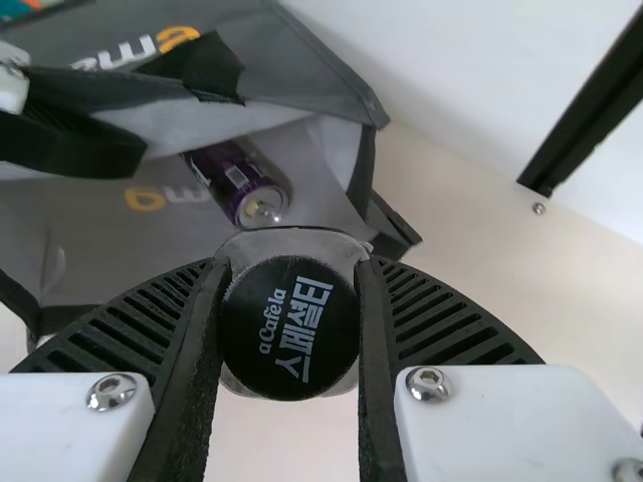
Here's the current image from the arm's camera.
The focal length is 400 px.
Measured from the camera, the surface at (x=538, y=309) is 39.0 cm away.
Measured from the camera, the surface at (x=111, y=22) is 35.6 cm away.
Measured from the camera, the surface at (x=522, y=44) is 32.6 cm away.
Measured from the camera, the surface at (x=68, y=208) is 39.7 cm away.
